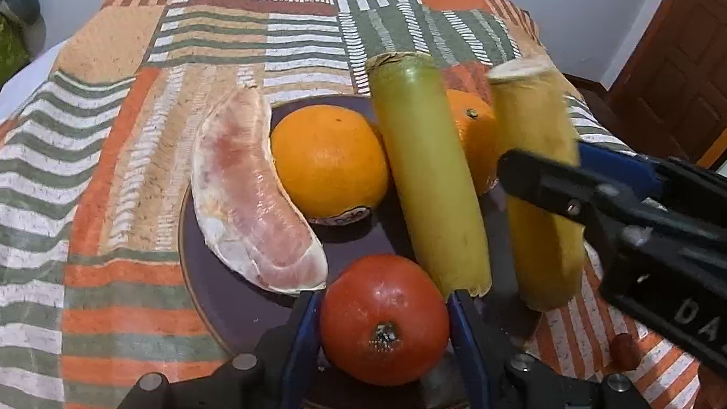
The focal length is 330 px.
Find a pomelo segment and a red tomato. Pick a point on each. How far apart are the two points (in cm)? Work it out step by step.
Pomelo segment: at (254, 196), depth ≈ 13.1 cm
Red tomato: at (384, 320), depth ≈ 9.6 cm
Difference in the image plane ≈ 6.7 cm
Depth difference = 13.1 − 9.6 = 3.5 cm
Total distance = √(difference in the image plane² + depth difference²) = √(6.7² + 3.5²) = 7.6 cm
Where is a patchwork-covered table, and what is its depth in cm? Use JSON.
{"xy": [116, 169], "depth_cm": 15.0}
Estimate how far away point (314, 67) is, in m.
0.26
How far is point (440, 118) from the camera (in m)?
0.13
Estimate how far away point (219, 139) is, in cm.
13.6
